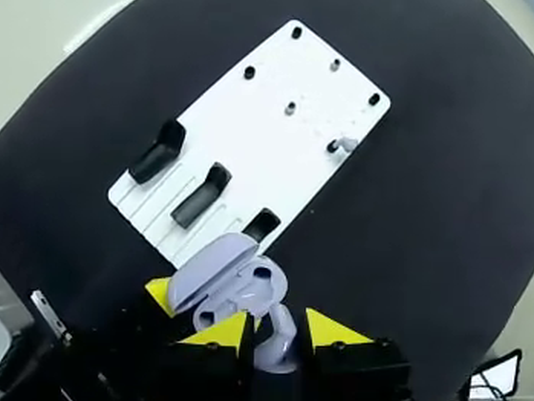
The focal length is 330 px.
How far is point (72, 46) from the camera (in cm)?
31.5
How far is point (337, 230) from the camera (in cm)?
33.3
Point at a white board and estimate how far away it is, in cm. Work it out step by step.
Location: (242, 124)
Opposite edges: (201, 98), (303, 207)
Apparent span = sqrt((303 - 201)**2 + (207 - 98)**2) = 149 px
True span ~ 15.8 cm
Depth = focal length * true span / apparent span = 330 * 15.8 / 149 = 35.0 cm
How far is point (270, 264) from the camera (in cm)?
14.4
